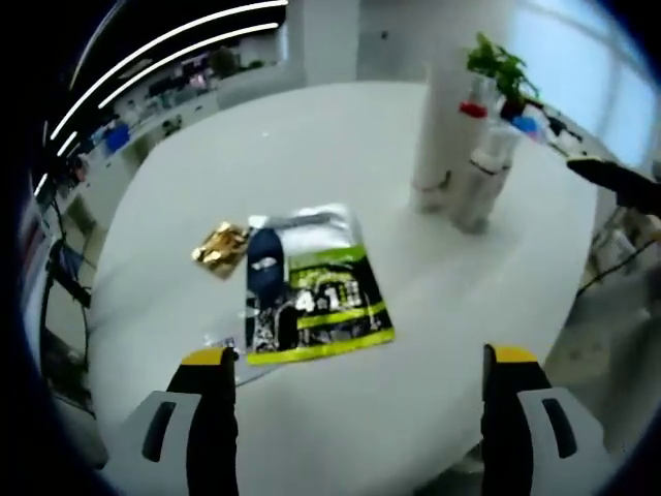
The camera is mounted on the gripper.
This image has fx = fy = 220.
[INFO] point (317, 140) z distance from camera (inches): 14.4
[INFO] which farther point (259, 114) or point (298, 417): point (259, 114)
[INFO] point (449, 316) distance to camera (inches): 6.5
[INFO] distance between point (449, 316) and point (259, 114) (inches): 27.9
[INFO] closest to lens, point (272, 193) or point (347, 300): point (347, 300)
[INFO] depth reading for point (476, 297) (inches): 6.9
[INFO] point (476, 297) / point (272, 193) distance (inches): 10.4
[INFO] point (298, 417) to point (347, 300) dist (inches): 4.0
